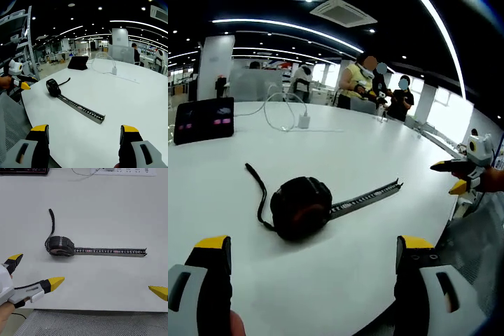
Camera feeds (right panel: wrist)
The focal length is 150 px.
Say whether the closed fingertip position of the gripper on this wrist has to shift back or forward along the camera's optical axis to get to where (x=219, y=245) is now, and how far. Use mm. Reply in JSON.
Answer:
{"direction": "back", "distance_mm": 47}

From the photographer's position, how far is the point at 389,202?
0.341 m

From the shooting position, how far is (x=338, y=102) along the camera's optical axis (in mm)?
1590

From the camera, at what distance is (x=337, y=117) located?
93.1 cm

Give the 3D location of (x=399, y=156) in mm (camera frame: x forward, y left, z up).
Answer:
(659, -307, 55)

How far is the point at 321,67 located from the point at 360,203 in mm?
6800

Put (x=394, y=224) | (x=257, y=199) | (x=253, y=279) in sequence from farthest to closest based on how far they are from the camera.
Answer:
(x=394, y=224) → (x=257, y=199) → (x=253, y=279)

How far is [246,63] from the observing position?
3688 millimetres

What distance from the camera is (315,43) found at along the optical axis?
410.1cm

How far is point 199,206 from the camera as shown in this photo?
171 millimetres

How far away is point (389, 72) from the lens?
17.121 ft

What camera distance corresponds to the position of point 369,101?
1.573 m

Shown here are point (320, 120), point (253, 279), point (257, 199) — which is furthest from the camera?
point (320, 120)

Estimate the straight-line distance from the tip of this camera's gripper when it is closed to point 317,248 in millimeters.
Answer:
105

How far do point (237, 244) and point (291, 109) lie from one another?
854mm

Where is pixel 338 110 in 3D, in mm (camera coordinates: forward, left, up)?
(1191, -34, 482)

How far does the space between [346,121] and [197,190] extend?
85.1cm

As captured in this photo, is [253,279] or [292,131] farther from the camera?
[292,131]

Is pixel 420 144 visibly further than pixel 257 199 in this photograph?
Yes

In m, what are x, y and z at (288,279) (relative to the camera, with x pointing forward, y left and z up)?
(0.144, 0.057, -0.145)

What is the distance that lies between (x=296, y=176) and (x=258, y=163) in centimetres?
10.1

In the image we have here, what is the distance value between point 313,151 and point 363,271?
1.167 feet

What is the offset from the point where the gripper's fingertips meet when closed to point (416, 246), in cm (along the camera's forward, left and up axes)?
(-3.1, -7.0, 0.5)

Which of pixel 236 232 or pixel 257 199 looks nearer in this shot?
pixel 236 232

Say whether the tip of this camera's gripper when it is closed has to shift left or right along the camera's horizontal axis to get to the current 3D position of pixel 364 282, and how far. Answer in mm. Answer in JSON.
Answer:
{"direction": "right", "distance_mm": 57}

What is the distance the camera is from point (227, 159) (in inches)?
11.72

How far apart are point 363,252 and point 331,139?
1.440ft
